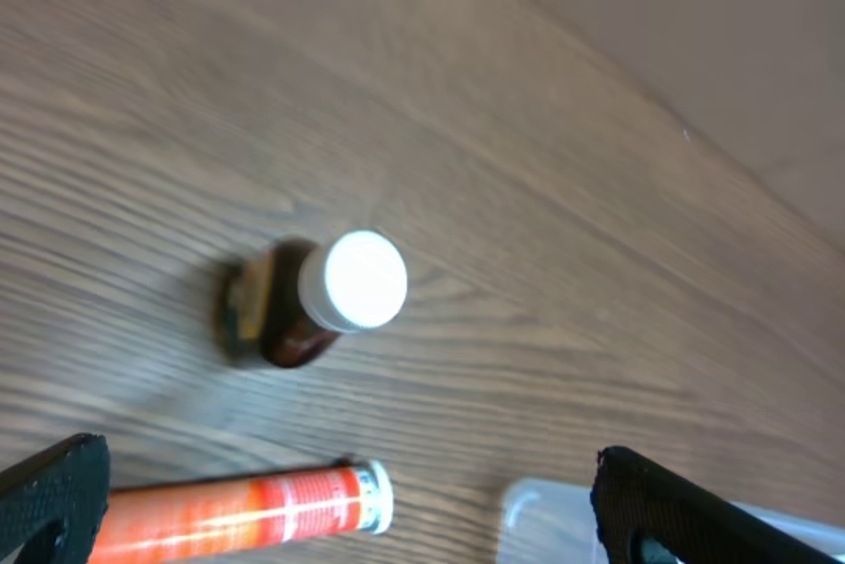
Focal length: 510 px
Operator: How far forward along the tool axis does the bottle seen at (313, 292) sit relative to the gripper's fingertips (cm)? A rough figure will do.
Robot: The bottle seen at (313, 292): 7 centimetres.
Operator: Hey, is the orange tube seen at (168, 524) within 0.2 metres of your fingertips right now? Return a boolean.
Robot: True
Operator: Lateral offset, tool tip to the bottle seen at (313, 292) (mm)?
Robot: That's 10 millimetres to the left.
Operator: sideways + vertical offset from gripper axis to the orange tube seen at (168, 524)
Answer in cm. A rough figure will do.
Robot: The gripper should go 7 centimetres to the left and 10 centimetres down.
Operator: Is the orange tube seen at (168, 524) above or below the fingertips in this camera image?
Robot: In the camera image, the orange tube seen at (168, 524) is below the fingertips.
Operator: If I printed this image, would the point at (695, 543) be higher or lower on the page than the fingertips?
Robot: The point at (695, 543) is lower in the image.
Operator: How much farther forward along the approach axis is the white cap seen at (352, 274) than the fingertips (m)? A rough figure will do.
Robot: Looks like 0.07 metres.
